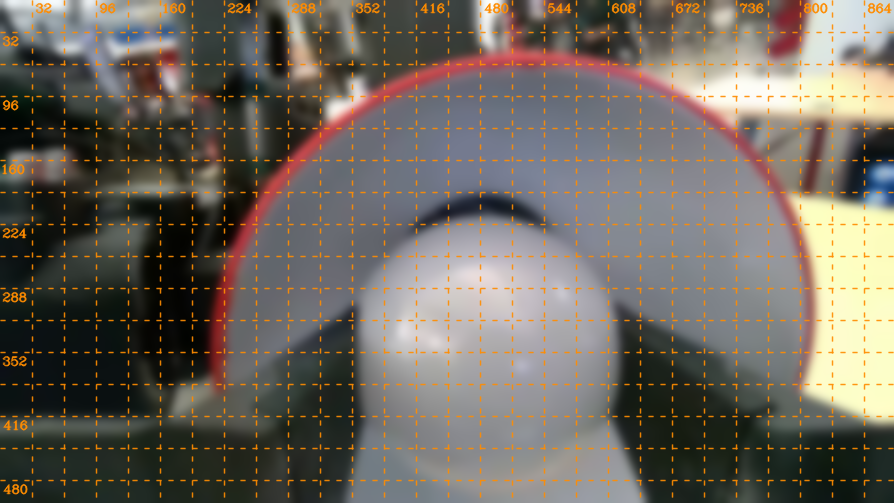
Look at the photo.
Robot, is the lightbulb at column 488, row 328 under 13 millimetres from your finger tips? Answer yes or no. No.
